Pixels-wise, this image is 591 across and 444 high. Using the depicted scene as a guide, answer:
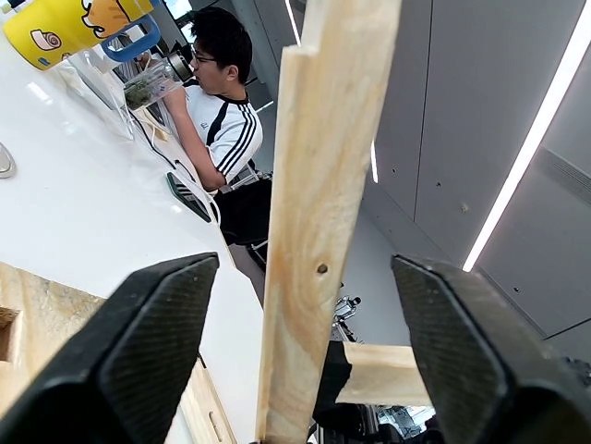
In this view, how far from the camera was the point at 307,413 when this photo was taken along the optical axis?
106 mm

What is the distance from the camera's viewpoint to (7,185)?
0.252 m

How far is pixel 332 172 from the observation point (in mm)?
68

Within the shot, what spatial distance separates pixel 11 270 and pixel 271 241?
0.723 feet

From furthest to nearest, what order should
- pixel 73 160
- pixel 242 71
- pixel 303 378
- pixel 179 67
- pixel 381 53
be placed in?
pixel 242 71
pixel 179 67
pixel 73 160
pixel 303 378
pixel 381 53

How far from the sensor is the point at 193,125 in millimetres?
1068

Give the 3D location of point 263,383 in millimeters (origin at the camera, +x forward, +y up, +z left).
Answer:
(99, -50, 14)

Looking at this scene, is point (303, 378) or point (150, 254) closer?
point (303, 378)

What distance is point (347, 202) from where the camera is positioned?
72 mm

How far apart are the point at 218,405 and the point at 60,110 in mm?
472

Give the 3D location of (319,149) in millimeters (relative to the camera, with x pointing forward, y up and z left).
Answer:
(66, 22, -4)

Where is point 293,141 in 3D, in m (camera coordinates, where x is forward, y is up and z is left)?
(0.065, 0.024, 0.002)

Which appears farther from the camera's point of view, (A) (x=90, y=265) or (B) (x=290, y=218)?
(A) (x=90, y=265)

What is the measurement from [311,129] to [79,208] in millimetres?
373

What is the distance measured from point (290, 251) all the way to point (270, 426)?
76mm

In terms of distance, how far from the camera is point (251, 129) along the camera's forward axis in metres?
1.126

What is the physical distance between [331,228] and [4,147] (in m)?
0.366

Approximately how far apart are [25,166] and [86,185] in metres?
0.082

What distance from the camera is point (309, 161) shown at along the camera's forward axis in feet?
0.220

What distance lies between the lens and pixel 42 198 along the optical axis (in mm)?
283

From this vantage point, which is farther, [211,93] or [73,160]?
[211,93]

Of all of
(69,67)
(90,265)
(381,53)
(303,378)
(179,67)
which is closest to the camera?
(381,53)

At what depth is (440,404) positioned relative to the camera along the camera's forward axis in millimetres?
69
